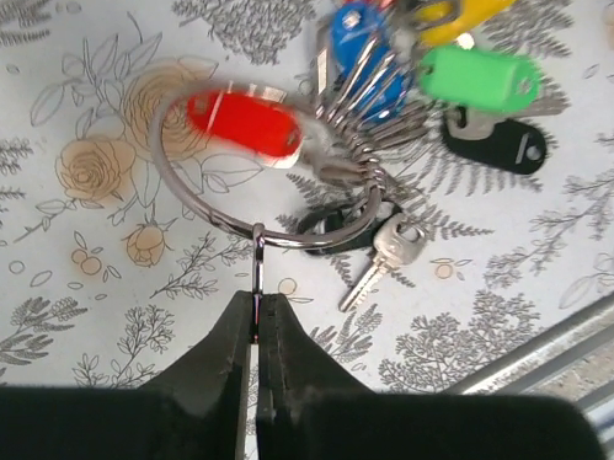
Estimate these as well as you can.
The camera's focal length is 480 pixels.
The actual length of the red tag at (259, 126) is close to 48 millimetres.
In reality, the red tag at (259, 126) is 19 millimetres wide.
The z-distance from the camera to the red tag at (259, 126) is 190 millimetres.
